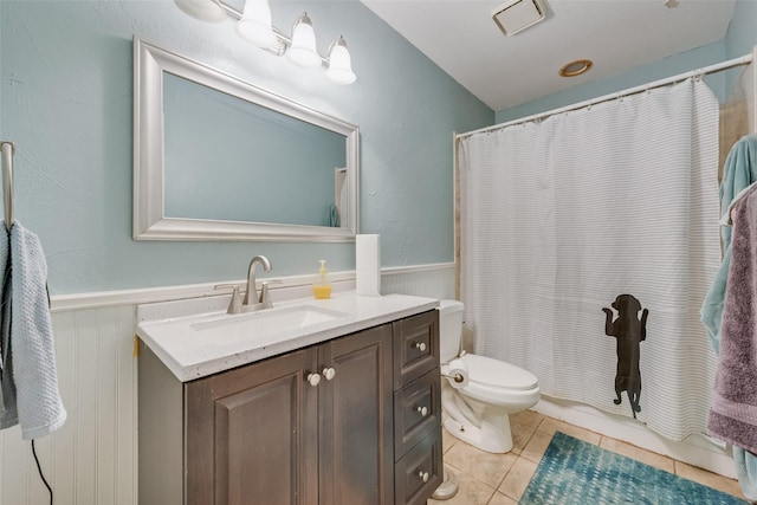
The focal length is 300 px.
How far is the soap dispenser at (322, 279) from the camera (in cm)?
127.7
